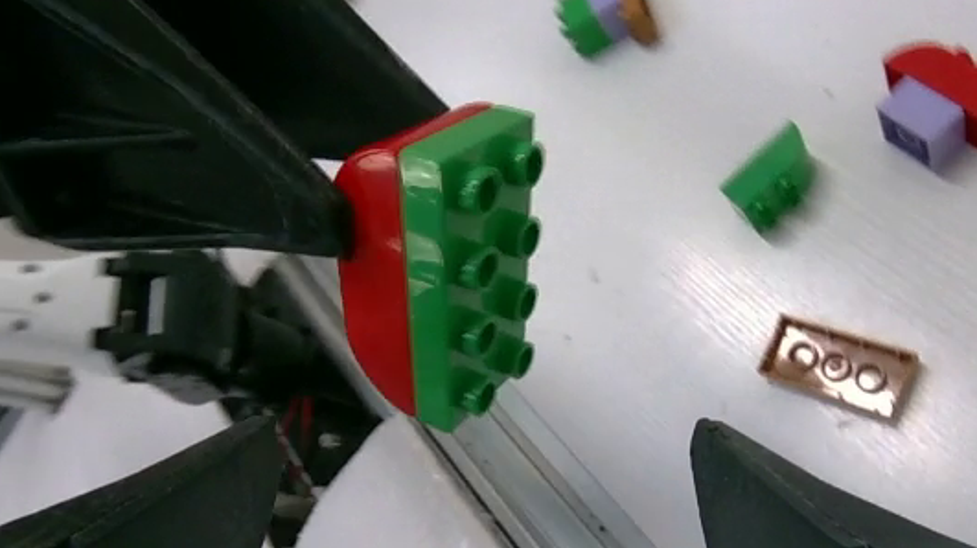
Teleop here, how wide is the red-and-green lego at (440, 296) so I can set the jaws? approx. 38 millimeters
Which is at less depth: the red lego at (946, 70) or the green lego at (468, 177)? the green lego
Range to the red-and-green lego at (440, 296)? approx. 136 millimeters
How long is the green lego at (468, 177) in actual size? approx. 59 millimeters
